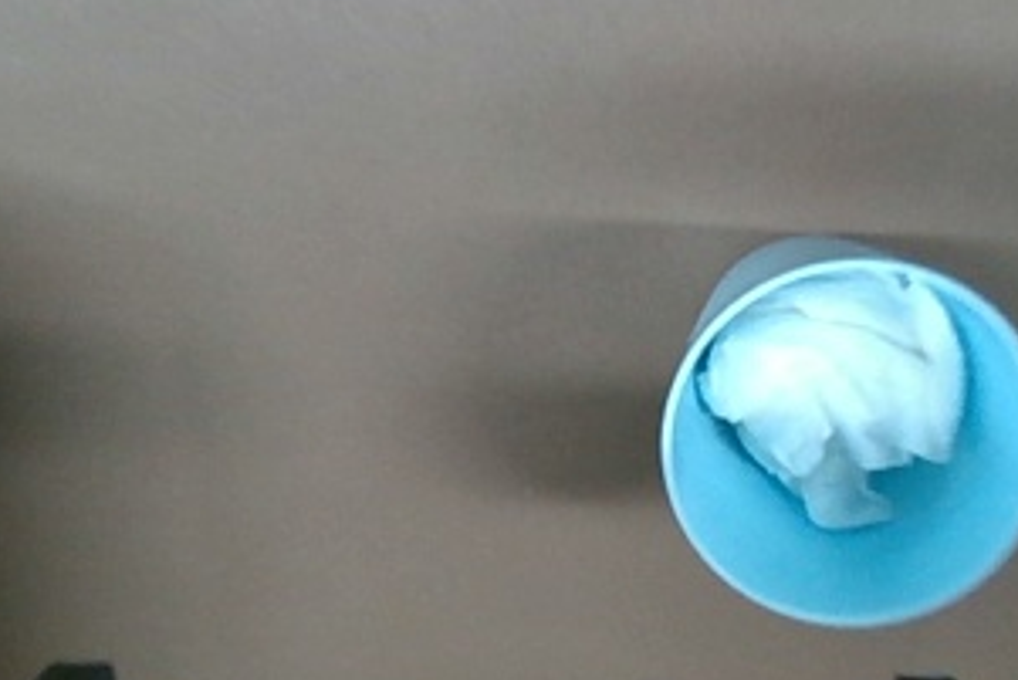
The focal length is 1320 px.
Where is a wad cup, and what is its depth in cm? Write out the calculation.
Pixel: (860, 441)
Edge pixels: (798, 616), (914, 266)
Apparent span = √((914 − 798)² + (616 − 266)²) = 369 px
Real span ≈ 8.3 cm
Depth = focal length × real span / apparent span = 1320 × 8.3 / 369 = 29.7 cm
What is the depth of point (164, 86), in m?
0.335
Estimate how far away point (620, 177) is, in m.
0.334
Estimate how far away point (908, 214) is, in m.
0.333
